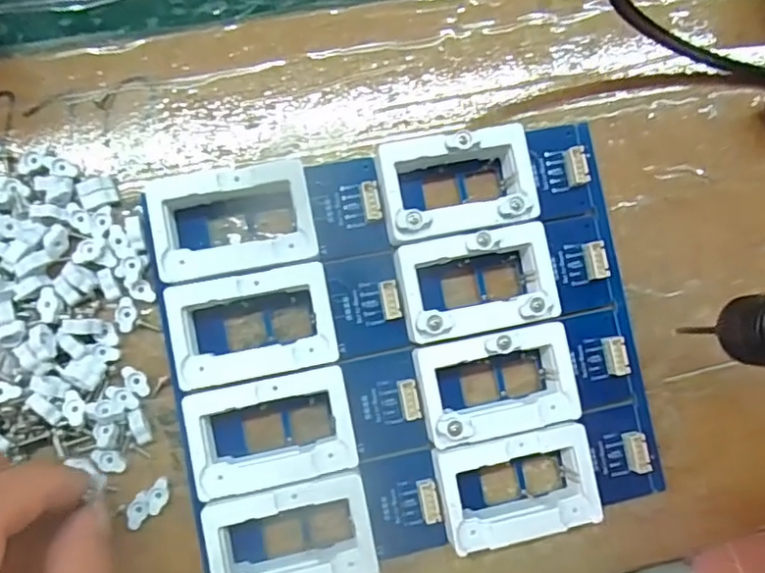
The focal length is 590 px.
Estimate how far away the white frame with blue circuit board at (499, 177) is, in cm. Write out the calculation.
Opposite edges: (380, 197), (595, 161)
Actual size ≈ 9.1 cm
Size in pixels = √((595 − 380)² + (197 − 161)²) = 218 px
Depth = focal length × actual size / size in pixels = 590 × 9.1 / 218 = 24.6 cm
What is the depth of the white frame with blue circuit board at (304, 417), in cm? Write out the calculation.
Opposite edges: (188, 450), (420, 401)
Actual size ≈ 9.4 cm
Size in pixels = √((420 − 188)² + (450 − 401)²) = 237 px
Depth = focal length × actual size / size in pixels = 590 × 9.4 / 237 = 23.4 cm
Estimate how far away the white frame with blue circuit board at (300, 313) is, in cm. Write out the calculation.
Opposite edges: (167, 340), (399, 300)
Actual size ≈ 9.3 cm
Size in pixels = √((399 − 167)² + (340 − 300)²) = 235 px
Depth = focal length × actual size / size in pixels = 590 × 9.3 / 235 = 23.3 cm
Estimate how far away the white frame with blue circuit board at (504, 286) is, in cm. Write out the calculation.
Opposite edges: (401, 301), (615, 262)
Actual size ≈ 9.0 cm
Size in pixels = √((615 − 401)² + (301 − 262)²) = 218 px
Depth = focal length × actual size / size in pixels = 590 × 9.0 / 218 = 24.4 cm
